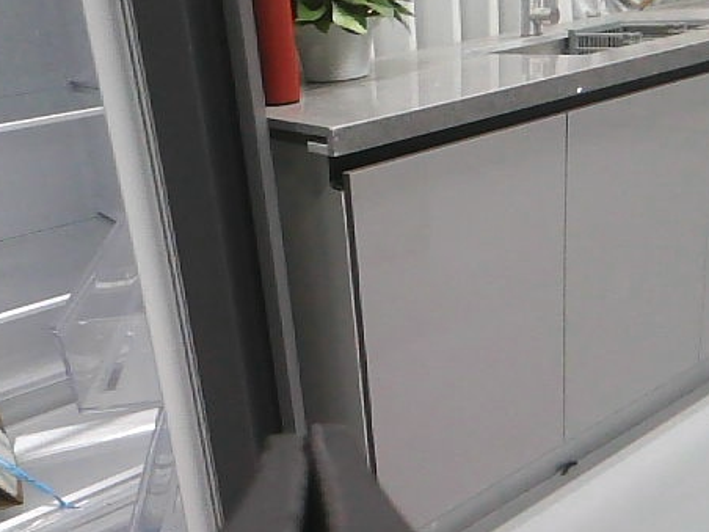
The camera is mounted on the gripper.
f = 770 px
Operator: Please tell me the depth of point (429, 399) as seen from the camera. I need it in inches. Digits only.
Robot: 53.9
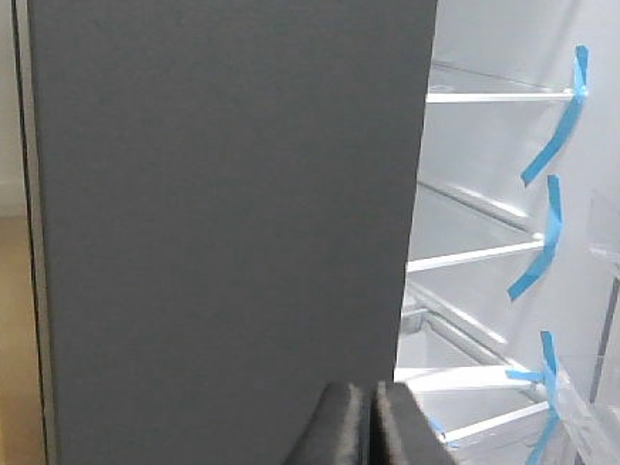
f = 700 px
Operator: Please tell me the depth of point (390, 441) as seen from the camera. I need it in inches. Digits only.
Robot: 3.6
